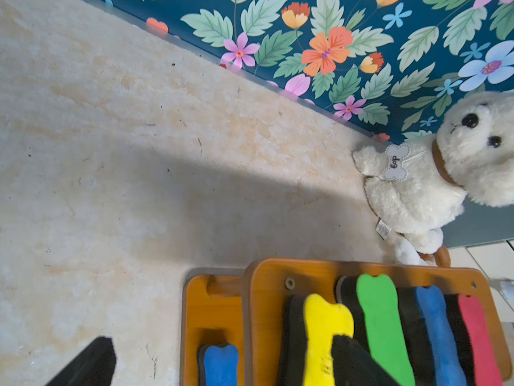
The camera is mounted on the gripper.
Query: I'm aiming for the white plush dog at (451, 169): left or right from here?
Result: right
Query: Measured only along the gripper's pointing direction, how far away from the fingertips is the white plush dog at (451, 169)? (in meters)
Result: 0.278
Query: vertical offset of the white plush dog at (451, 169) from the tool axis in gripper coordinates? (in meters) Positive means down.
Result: 0.037
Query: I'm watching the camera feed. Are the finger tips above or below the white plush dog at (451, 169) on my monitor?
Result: below
